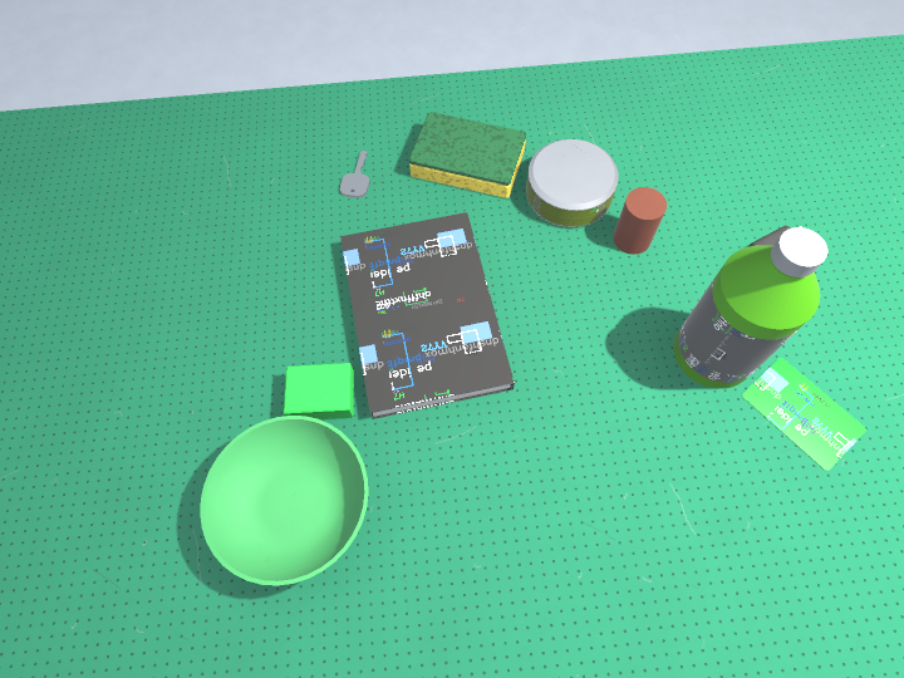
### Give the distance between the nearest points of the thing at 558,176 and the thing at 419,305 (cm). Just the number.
6.3

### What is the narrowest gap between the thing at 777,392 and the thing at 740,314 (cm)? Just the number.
0.7

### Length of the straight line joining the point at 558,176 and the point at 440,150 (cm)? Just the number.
12.0

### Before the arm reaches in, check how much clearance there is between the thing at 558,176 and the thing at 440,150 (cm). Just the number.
1.3

